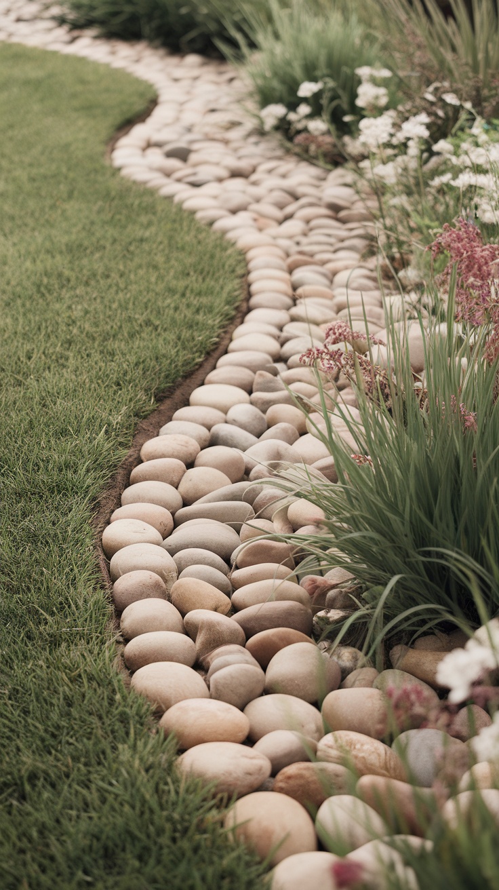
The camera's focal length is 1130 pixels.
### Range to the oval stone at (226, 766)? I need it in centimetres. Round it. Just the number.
162

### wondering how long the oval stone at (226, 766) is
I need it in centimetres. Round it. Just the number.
13

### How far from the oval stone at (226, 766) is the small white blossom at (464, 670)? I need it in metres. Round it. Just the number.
0.49

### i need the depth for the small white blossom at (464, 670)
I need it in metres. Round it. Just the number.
1.27

